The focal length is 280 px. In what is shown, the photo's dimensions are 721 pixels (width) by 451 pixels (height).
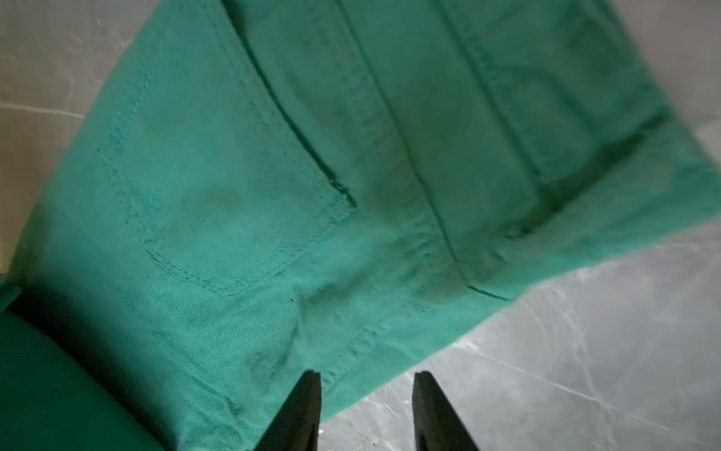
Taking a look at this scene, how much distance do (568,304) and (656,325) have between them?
39mm

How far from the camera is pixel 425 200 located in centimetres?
12.9

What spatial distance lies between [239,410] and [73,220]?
0.564ft

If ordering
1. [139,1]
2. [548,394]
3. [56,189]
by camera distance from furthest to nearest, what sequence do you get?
[56,189] → [548,394] → [139,1]

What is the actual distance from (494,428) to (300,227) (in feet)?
0.563

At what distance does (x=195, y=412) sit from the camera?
0.731 feet

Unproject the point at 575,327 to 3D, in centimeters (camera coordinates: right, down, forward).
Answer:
(11.1, 4.9, 14.5)

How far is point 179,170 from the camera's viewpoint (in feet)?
0.501

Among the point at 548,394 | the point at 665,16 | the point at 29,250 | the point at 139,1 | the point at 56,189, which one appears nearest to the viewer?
the point at 665,16

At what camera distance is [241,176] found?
14.2 cm

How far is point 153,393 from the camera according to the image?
0.230 meters

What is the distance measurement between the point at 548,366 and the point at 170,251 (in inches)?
9.07

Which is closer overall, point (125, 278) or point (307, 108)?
point (307, 108)

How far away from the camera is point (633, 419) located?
15.4cm

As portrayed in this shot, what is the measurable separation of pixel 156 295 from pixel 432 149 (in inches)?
7.81

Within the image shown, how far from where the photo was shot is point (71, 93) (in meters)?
0.168

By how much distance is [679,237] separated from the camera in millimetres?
121

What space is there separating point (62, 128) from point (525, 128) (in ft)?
0.873

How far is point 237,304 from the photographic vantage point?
0.561 ft

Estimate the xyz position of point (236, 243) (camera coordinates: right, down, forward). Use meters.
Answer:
(-0.069, 0.009, 0.154)

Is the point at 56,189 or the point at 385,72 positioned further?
the point at 56,189

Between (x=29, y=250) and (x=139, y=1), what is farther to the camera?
(x=29, y=250)

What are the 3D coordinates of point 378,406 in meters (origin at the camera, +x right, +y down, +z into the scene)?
(0.013, 0.118, 0.194)
